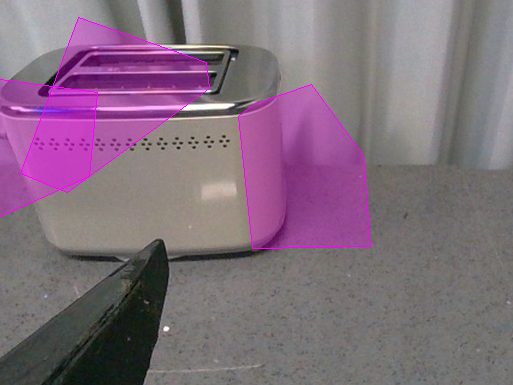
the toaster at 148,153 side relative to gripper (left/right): Left
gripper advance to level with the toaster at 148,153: 11.1 inches
